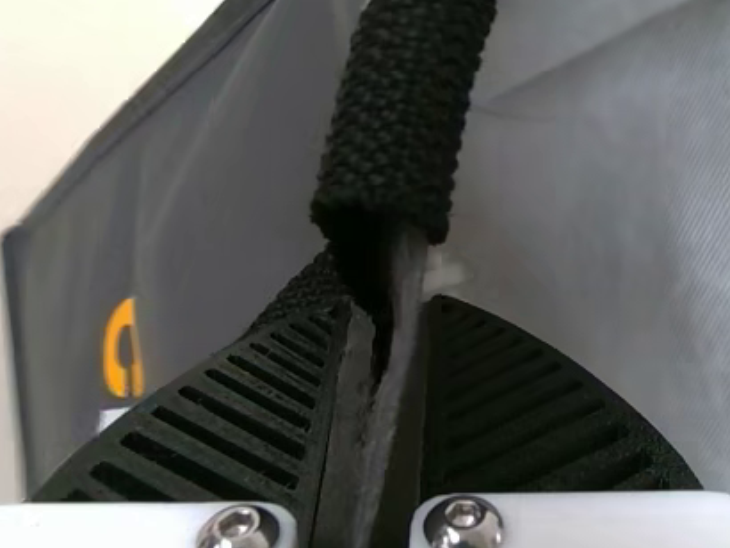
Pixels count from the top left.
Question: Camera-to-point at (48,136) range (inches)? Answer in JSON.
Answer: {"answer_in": 20.2}

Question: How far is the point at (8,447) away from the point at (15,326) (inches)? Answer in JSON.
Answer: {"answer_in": 2.9}

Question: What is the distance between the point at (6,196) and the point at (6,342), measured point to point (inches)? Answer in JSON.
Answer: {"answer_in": 3.9}

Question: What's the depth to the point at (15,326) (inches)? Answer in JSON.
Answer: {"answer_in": 18.0}

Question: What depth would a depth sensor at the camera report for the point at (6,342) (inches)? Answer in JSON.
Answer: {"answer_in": 17.8}

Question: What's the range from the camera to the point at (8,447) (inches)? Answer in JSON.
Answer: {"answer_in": 17.0}

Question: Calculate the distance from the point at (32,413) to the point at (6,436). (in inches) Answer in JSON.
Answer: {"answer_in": 0.8}

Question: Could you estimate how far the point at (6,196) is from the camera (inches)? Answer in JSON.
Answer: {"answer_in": 19.1}

